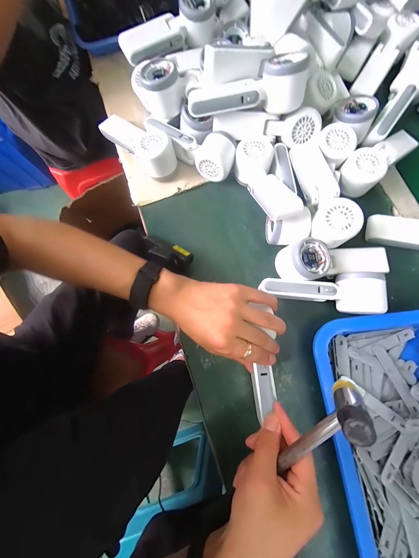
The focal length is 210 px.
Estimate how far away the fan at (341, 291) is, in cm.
29.5
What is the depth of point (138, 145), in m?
0.34
